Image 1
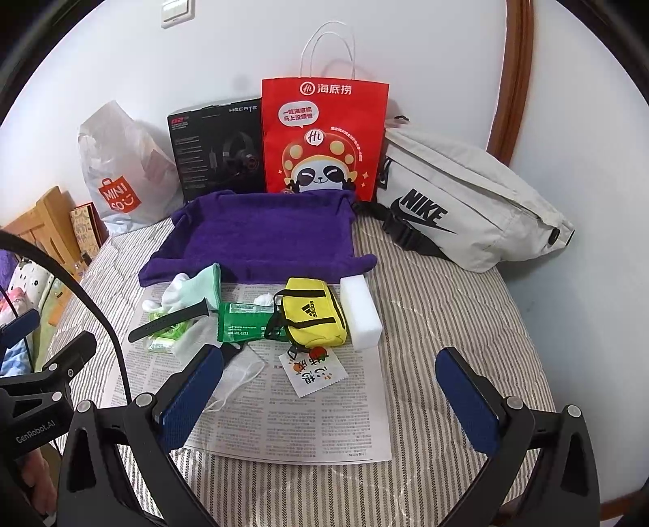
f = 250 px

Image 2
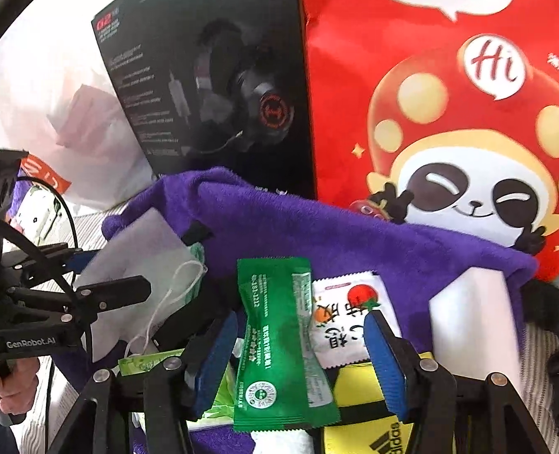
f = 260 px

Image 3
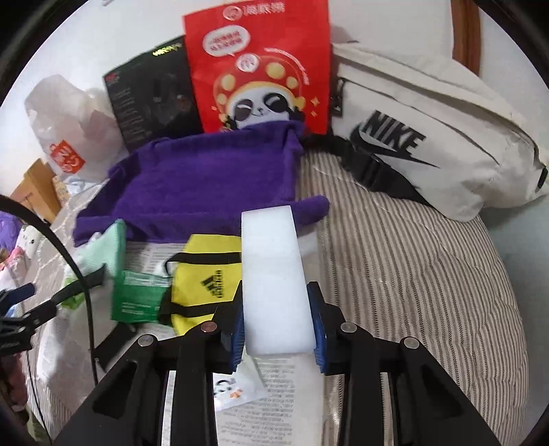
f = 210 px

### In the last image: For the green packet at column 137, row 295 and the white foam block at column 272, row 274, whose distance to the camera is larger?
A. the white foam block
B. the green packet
B.

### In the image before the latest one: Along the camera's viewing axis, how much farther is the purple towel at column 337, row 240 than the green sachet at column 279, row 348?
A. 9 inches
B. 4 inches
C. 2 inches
C.

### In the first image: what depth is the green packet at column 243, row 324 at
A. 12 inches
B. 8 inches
A.

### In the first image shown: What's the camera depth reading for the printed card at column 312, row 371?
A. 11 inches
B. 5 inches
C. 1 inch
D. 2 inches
A.

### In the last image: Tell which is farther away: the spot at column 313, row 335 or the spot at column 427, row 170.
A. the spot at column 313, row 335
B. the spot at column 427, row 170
B.

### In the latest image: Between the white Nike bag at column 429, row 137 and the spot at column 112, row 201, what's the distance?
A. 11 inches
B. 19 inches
B.

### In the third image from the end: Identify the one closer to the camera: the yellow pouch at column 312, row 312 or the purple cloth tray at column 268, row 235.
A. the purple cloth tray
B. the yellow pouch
B.

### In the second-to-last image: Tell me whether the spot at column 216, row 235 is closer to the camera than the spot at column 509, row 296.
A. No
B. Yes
A.

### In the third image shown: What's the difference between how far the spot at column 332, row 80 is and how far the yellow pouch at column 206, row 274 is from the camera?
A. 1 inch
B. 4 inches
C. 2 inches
B.

